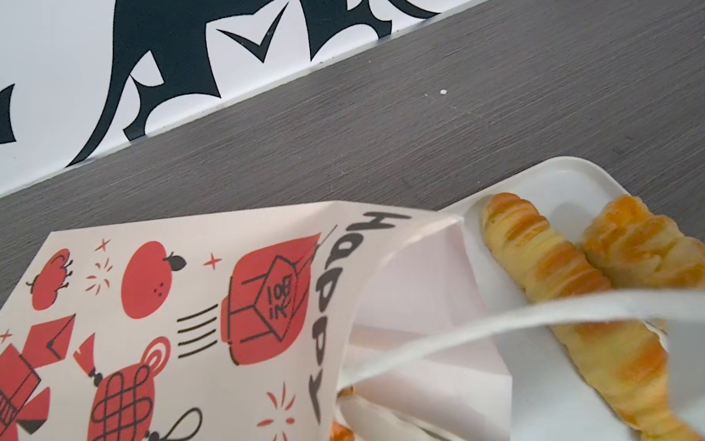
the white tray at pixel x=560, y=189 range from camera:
38.9 cm
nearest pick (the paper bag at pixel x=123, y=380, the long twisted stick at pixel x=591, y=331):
the paper bag
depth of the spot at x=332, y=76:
48.3 cm
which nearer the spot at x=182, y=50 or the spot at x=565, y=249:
the spot at x=565, y=249
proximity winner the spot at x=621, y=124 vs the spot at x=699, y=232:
the spot at x=699, y=232
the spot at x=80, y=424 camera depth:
20.1 cm
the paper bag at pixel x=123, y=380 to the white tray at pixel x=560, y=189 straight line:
37.8 cm
